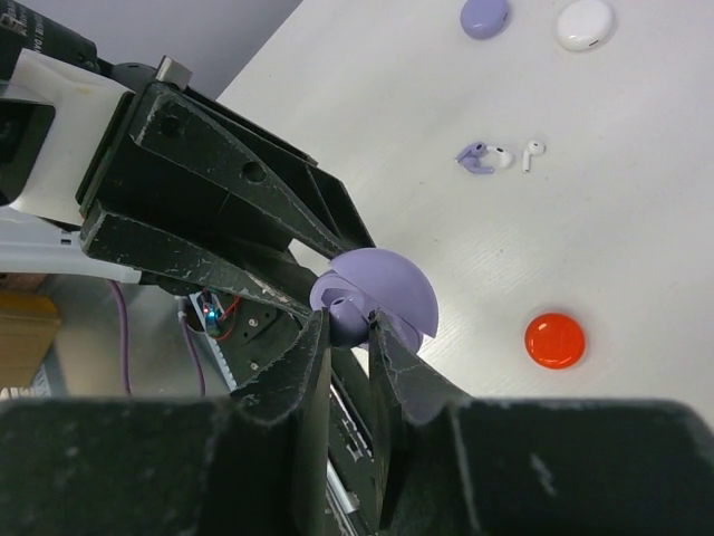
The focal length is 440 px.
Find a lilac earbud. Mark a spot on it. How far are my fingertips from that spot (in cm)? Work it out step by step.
Where the fingertips would meet: pixel (351, 318), depth ≈ 14.9 cm
Lilac earbud: pixel (470, 156), depth ≈ 45.2 cm
Ahead = object depth - fingertip depth = 45.2 - 14.9 = 30.3 cm
Right of the fingertips ≈ 12.0 cm
Down from the fingertips ≈ -13.4 cm
Total distance = sqrt(ahead^2 + right^2 + down^2) = sqrt(30.3^2 + 12.0^2 + (-13.4)^2) = 35.2 cm
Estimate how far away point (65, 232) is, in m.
0.396
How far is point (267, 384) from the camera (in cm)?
8.4
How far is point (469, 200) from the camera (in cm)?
45.1
